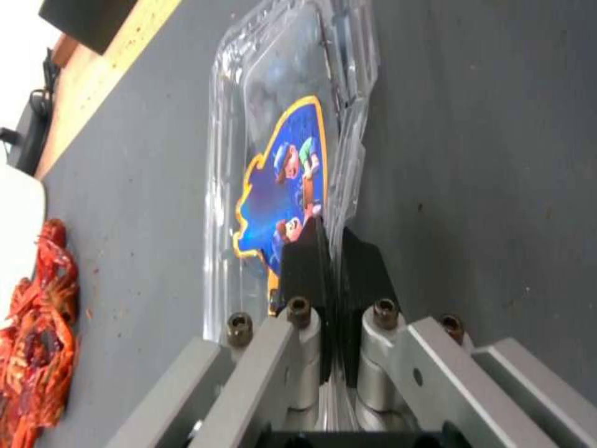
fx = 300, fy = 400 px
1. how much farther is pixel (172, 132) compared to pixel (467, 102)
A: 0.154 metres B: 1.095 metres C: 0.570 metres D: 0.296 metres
A
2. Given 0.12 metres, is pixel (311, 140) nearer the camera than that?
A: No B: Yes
A
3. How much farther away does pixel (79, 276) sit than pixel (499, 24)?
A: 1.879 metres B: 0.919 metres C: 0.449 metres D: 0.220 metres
D
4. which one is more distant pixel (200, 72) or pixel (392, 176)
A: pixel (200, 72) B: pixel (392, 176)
A
